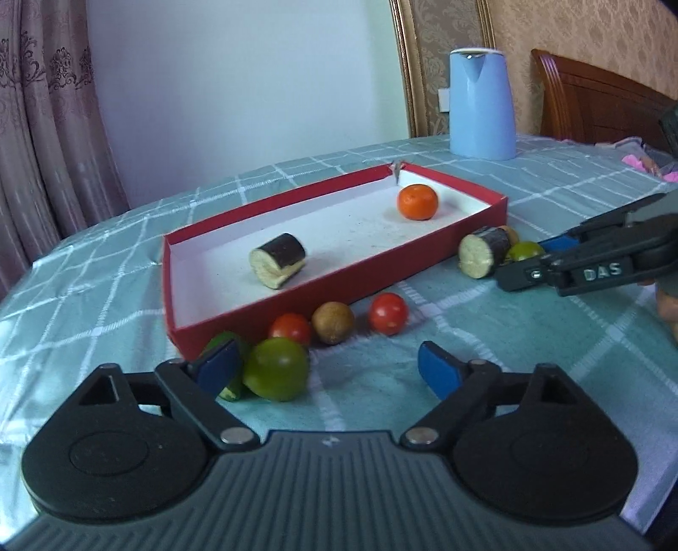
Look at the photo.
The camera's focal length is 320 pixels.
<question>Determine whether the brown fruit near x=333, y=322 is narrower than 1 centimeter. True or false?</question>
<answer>false</answer>
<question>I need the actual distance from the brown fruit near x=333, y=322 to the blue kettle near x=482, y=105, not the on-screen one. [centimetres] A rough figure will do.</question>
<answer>56</answer>
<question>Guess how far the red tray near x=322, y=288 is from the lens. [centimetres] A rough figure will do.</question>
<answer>20</answer>
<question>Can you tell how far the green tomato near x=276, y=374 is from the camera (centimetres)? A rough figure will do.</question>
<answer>15</answer>
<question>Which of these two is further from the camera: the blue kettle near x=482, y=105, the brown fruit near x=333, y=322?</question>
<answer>blue kettle</answer>
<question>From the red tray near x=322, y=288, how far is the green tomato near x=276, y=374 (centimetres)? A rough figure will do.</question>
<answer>7</answer>
